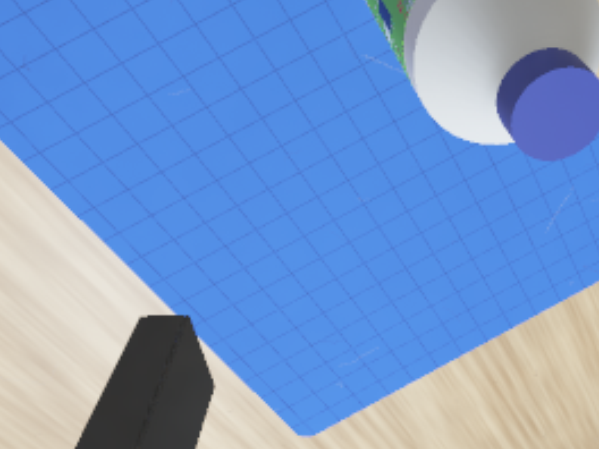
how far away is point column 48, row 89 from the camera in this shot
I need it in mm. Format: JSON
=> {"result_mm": 351}
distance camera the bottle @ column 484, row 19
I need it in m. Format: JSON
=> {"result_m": 0.241}
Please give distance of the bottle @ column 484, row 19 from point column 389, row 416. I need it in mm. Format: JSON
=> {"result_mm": 305}
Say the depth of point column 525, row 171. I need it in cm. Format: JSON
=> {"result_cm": 40.3}
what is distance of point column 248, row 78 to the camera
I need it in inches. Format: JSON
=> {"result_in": 14.1}
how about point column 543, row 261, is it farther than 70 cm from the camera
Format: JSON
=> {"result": false}
